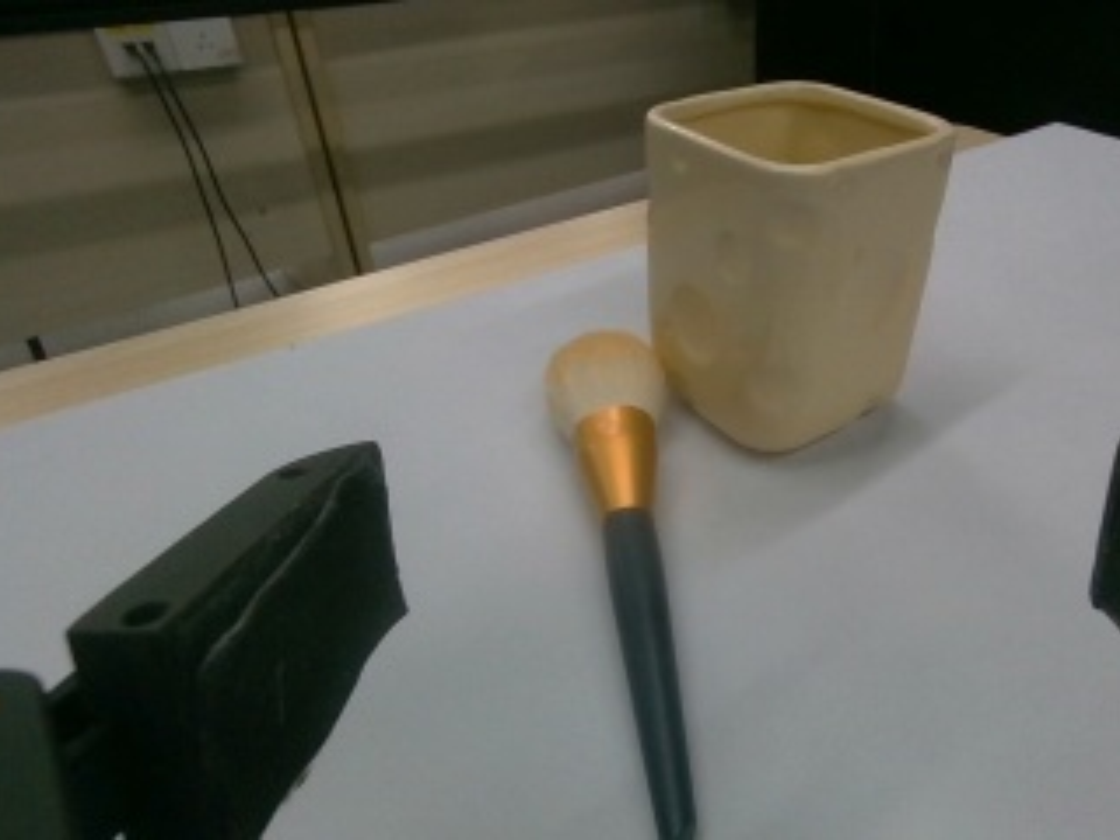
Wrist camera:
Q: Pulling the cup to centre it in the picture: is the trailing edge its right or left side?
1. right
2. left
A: 1. right
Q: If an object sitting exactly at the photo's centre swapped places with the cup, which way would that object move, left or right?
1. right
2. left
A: 1. right
